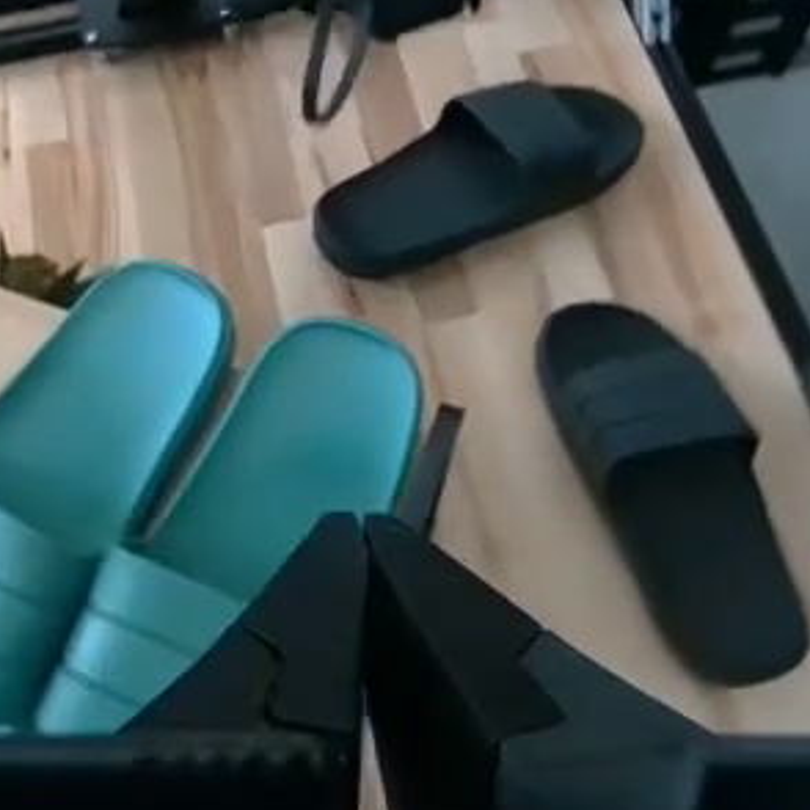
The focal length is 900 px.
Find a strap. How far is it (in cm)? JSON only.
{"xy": [516, 111], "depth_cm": 59.4}
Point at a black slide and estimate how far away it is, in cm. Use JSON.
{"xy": [651, 422], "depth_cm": 49.6}
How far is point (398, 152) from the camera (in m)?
0.630
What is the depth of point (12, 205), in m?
0.659
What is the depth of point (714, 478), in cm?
50.0
